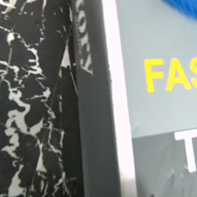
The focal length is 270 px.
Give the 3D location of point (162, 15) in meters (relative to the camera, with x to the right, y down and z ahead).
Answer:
(0.030, -0.036, 0.121)

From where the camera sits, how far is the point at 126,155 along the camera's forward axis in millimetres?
99

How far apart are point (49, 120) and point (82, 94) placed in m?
0.018

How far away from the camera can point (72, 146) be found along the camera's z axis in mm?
125

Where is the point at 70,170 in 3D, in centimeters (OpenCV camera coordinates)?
(-1.1, 2.8, 12.4)

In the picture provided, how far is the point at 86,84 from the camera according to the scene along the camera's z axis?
0.116 metres

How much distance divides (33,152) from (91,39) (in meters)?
0.050

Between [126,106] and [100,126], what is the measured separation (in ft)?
0.044

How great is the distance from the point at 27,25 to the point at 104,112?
5.1cm

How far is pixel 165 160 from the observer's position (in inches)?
4.53

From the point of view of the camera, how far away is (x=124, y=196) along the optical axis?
0.097 m

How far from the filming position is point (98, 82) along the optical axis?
0.107 meters

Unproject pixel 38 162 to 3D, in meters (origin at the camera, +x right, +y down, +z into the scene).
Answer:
(-0.024, 0.024, 0.120)

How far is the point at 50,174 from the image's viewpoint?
12.1cm

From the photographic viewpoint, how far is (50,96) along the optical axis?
12.3cm

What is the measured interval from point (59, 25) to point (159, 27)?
0.151ft

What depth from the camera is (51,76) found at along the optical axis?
12.4 cm
